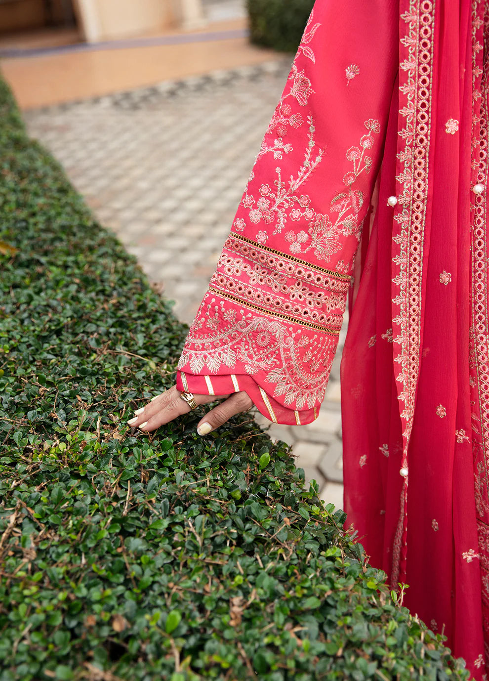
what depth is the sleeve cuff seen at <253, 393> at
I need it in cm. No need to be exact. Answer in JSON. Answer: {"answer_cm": 111}
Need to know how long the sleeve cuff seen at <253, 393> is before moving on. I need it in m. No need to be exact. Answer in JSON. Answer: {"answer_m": 0.18}
